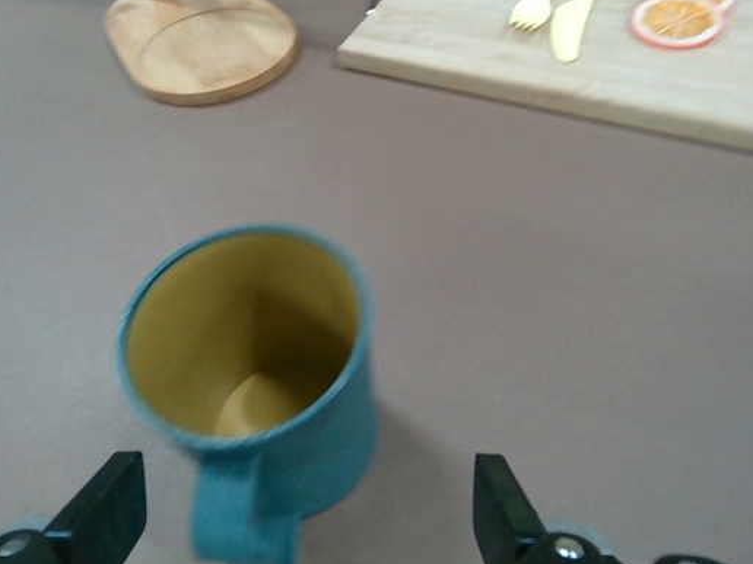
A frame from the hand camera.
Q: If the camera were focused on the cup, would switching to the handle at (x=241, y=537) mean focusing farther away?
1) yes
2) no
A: 2
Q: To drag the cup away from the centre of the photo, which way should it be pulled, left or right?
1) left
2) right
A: 1
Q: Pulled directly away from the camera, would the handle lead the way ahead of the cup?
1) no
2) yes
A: 1
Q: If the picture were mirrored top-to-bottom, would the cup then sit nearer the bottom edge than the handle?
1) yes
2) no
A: 1
